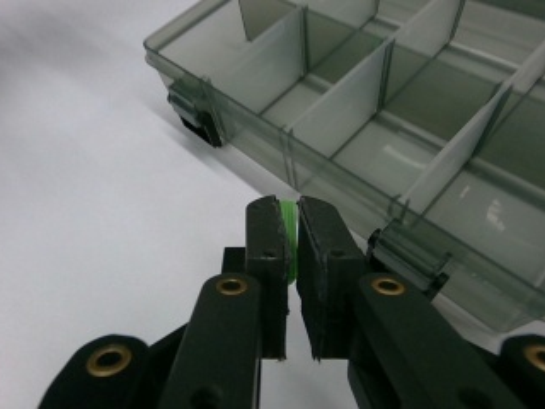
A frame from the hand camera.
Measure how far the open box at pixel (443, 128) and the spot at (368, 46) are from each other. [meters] Approx. 0.049 m
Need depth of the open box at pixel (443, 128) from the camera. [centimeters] Approx. 16.6 cm
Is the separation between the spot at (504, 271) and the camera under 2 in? No
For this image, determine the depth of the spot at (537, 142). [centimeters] Approx. 14.0 cm
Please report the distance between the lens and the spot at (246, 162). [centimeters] Approx. 18.3 cm
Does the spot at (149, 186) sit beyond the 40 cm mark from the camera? No
